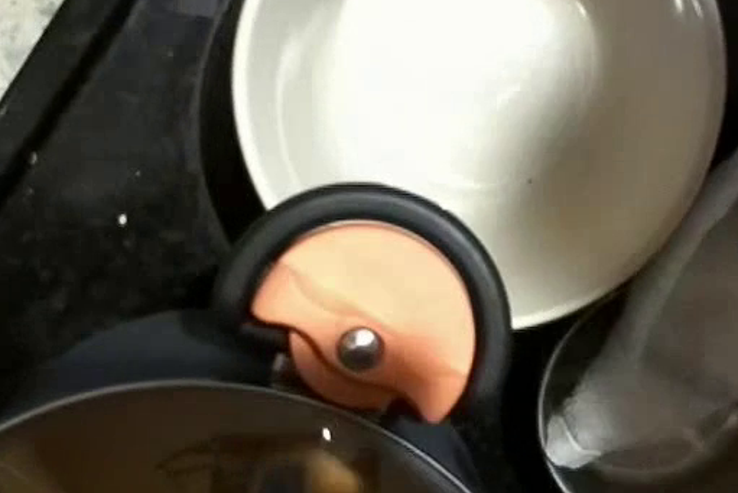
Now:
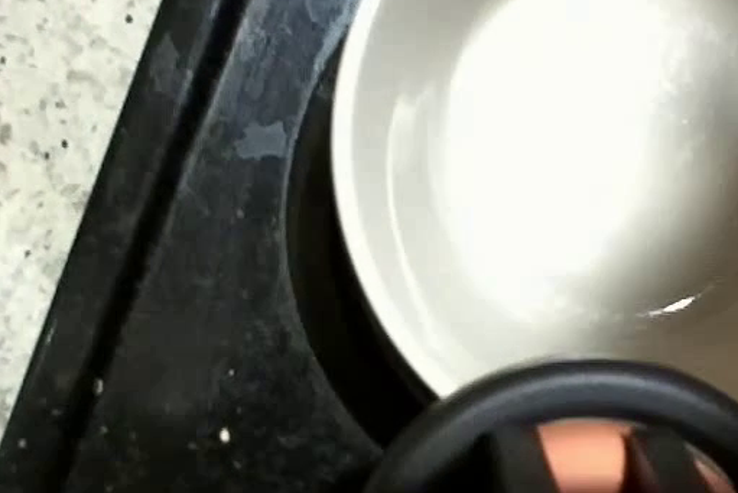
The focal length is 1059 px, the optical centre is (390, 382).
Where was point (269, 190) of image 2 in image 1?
[196, 42]
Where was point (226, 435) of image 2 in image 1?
[123, 220]
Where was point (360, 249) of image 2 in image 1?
[243, 112]
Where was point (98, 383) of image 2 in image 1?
[34, 156]
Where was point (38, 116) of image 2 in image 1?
out of view
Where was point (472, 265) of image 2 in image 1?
[332, 139]
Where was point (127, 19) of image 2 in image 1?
out of view
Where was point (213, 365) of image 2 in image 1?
[125, 165]
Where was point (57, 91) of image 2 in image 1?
out of view
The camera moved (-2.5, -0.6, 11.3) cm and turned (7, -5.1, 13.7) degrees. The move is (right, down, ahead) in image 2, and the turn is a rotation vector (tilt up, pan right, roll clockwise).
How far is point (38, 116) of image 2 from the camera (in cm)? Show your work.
Same point in image 1: out of view, so can't triangulate
Depth by eye ≈ 36.1 cm
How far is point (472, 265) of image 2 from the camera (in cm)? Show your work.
Same point in image 1: (332, 139)
Lens distortion: small
Corrected for the turn = (332, 139) rotated by (-7, 5.1, -13.7) degrees = (386, 280)
Disparity in x = 386 − 472 = -86 px
Pixels from centre = 386 − 390 = -4 px
Depth = (focal length × move right − pixels from centre × move ahead) ÷ disparity = (1059 × (-2.5) − (-4) × 11.3) ÷ (-86) = (-2647.5 − (-45.2)) ÷ (-86) = -2602.3 ÷ (-86) = 30.3 cm
